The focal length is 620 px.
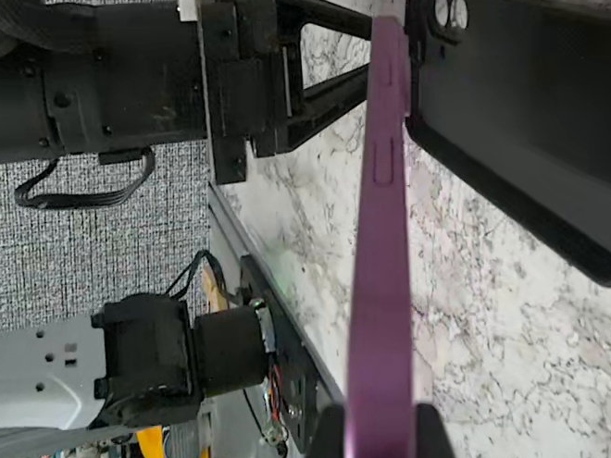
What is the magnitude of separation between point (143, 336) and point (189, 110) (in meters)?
0.309

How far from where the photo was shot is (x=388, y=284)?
0.092m

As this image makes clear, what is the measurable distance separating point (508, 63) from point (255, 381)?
0.409 m

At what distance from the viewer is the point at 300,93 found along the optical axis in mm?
263

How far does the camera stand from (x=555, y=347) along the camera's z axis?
0.227m

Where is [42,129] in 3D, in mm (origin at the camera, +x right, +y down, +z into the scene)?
(-97, -37, 245)

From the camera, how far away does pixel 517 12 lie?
8.16 inches

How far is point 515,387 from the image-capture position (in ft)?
0.840

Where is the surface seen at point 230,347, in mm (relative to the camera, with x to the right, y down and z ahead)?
(-58, 85, 559)

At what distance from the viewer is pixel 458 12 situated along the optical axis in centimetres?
24.3

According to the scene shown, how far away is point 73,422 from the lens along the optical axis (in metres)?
0.509

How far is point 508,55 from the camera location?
0.709ft

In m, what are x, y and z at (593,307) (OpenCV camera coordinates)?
(0.096, 0.024, 0.206)

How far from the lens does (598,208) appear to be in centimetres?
18.8
